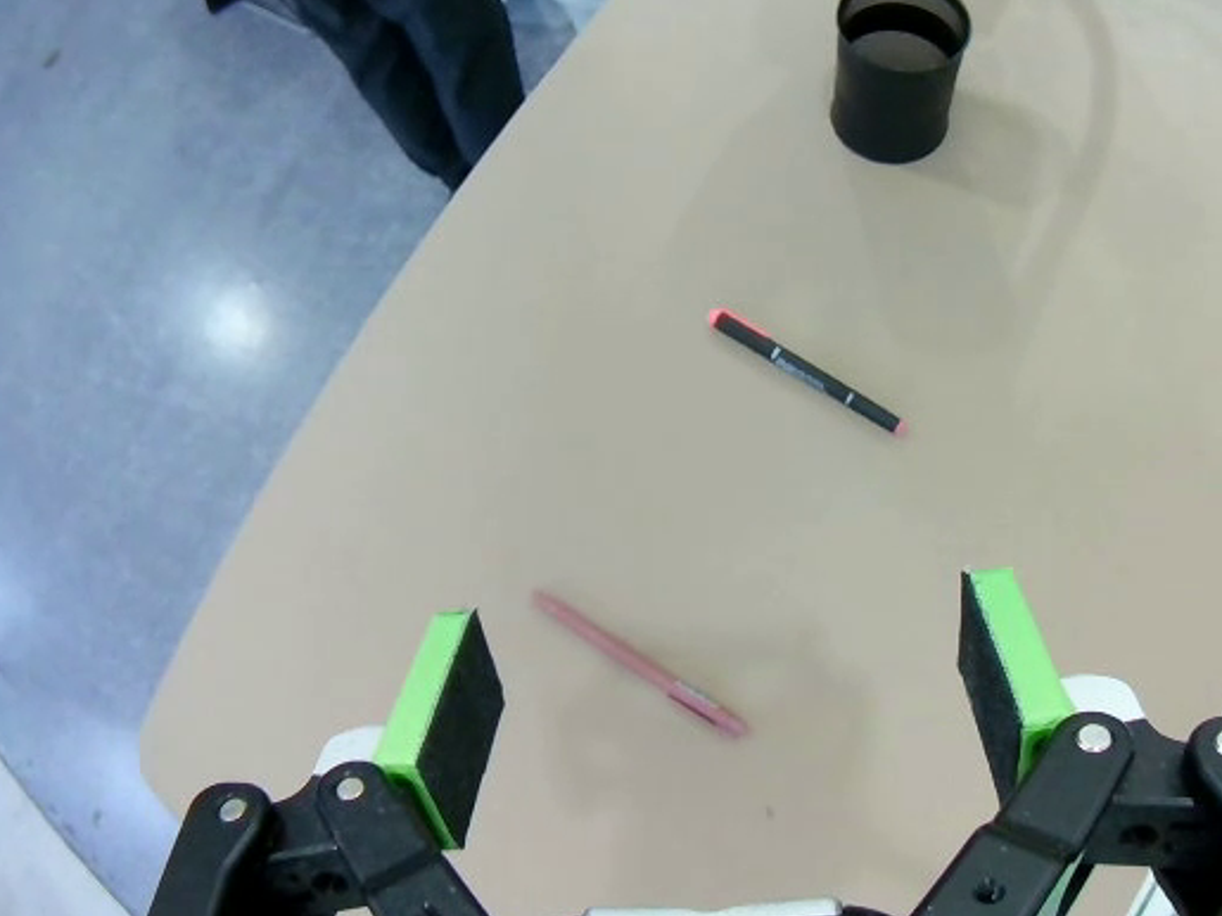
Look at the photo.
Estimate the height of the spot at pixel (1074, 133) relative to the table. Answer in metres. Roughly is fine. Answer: 0.00 m.
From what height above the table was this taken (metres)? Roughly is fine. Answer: 0.49 m.
